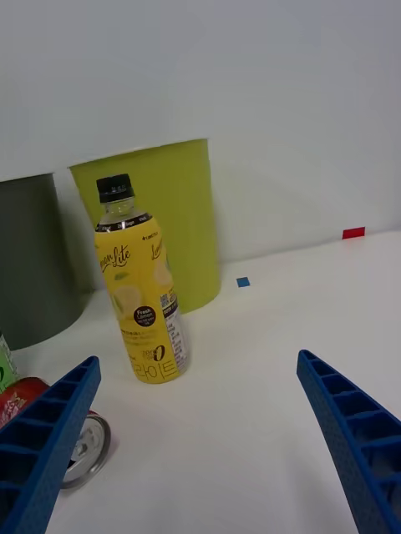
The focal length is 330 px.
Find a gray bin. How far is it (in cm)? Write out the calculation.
Location: (34, 267)
Edges: (46, 173), (46, 339)
Span in the image = 339 − 173 = 166 px
Physical span ≈ 23.8 cm
Distance = focal length × physical span ÷ span in the image = 330 × 23.8 ÷ 166 = 47.3 cm
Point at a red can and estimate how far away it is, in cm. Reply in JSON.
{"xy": [23, 395], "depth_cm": 26.9}
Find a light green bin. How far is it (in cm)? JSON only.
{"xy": [180, 218], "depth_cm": 42.5}
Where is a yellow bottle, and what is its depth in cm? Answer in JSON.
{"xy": [142, 292], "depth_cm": 29.7}
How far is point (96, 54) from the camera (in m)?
0.500
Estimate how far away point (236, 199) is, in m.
0.600
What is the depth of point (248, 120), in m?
0.550
